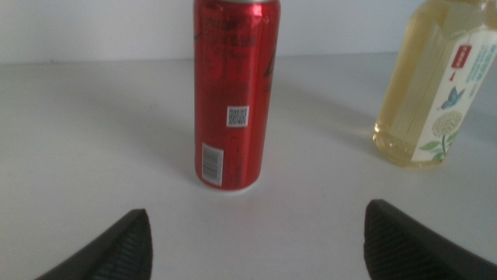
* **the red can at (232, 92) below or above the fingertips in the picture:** above
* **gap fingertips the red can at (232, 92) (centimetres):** 12.1
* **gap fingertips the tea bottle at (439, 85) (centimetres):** 24.0
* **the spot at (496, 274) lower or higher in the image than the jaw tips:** lower
